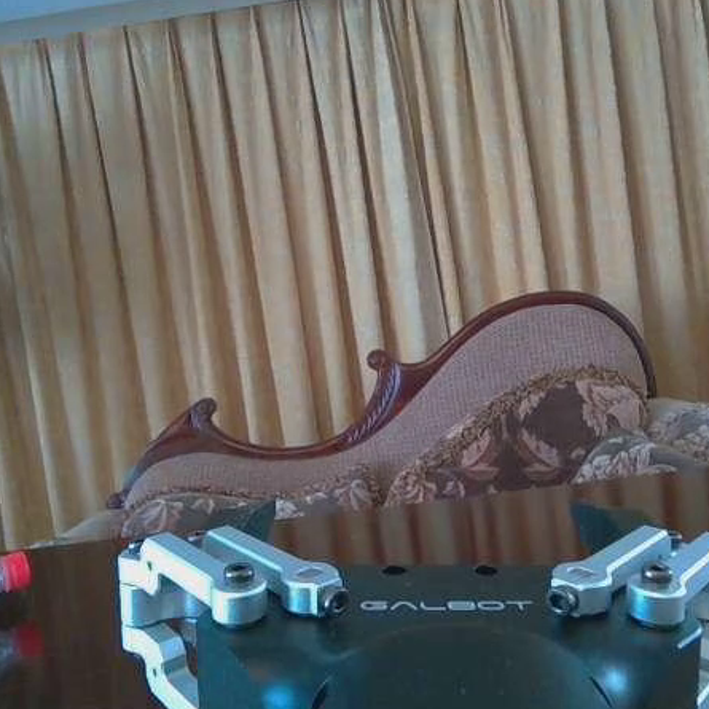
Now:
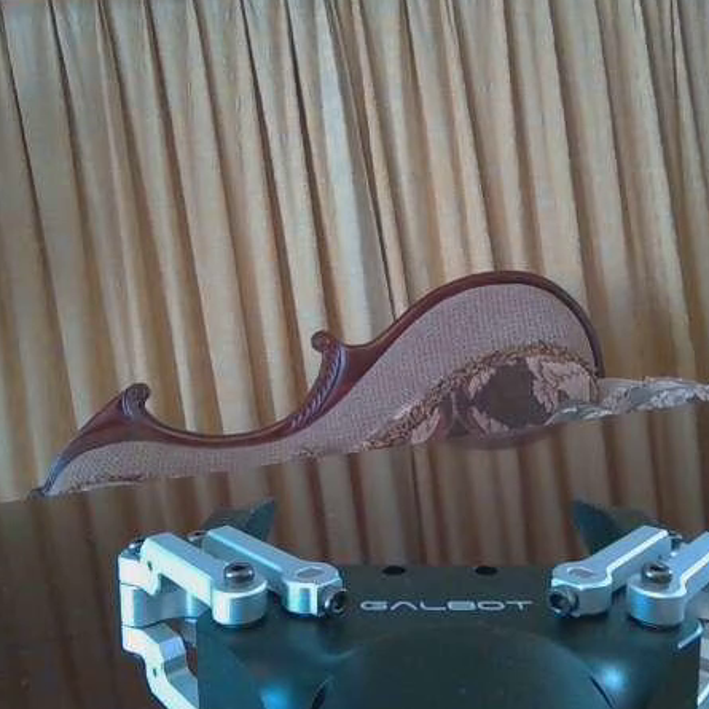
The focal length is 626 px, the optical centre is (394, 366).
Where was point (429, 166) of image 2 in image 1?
[483, 181]
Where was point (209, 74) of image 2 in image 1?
[271, 98]
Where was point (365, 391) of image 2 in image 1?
[419, 408]
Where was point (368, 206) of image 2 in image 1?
[424, 222]
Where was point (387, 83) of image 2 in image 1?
[443, 101]
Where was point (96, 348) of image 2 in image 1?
[167, 359]
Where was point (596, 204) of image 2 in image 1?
[653, 217]
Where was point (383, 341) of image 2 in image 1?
[436, 360]
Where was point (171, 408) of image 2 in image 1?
[236, 421]
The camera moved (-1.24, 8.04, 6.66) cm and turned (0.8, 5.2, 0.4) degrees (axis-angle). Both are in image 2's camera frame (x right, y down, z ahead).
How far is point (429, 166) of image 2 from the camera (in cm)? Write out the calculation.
Match in image 1: (483, 181)
Lens distortion: small
With the camera's turn undone = (483, 181) rotated by (-0.8, -5.2, -0.4) degrees = (424, 192)
Disparity in y = 192 - 166 = 26 px
Pixels from centre = 192 - 366 = -174 px
Depth = (focal length · move down - pixels from centre · move ahead) / disparity = (626 · 8.04 - (-174) · 6.66) / 26 = (5033.04 - (-1158.84)) / 26 = 6191.88 / 26 = 238.1 cm
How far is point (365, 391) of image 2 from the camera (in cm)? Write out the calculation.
Match in image 1: (419, 408)
Lens distortion: small
With the camera's turn undone = (419, 408) rotated by (-0.8, -5.2, -0.4) degrees = (362, 417)
Disparity in y = 417 - 391 = 26 px
Pixels from centre = 417 - 366 = 51 px
Depth = (focal length · move down - pixels from centre · move ahead) / disparity = (626 · 8.04 - 51 · 6.66) / 26 = (5033.04 - 339.66) / 26 = 4693.38 / 26 = 180.5 cm
